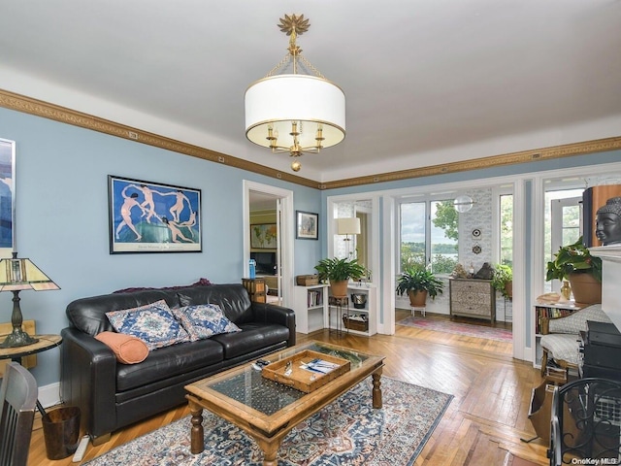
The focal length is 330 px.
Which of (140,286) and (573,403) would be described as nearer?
(573,403)

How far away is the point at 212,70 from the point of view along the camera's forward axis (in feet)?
8.00

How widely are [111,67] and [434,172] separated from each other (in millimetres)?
3824

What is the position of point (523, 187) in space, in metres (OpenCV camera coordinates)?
(2.50, -0.53, 3.84)

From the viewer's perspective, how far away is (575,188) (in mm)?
4848

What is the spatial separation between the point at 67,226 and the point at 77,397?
1.34m

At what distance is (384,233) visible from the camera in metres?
4.95

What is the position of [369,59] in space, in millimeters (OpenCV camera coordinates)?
(413, -1218, 2301)

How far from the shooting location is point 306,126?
82.7 inches

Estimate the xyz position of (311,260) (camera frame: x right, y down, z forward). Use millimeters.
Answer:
(24, 461, 5449)

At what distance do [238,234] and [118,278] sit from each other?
145 centimetres

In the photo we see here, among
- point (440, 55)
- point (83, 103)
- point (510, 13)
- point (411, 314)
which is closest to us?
point (510, 13)

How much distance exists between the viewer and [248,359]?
307 cm

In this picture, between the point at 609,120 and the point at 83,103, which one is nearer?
the point at 83,103

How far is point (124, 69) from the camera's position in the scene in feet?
8.00

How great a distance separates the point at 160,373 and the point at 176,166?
2110 millimetres

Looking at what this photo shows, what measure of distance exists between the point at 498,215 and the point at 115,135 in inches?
234

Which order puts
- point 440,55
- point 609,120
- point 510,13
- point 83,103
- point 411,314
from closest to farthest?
point 510,13 → point 440,55 → point 83,103 → point 609,120 → point 411,314

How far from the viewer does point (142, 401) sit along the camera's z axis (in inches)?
91.7

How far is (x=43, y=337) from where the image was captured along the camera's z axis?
2.30 m

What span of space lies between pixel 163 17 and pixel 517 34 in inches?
84.1

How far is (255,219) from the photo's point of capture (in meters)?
9.01
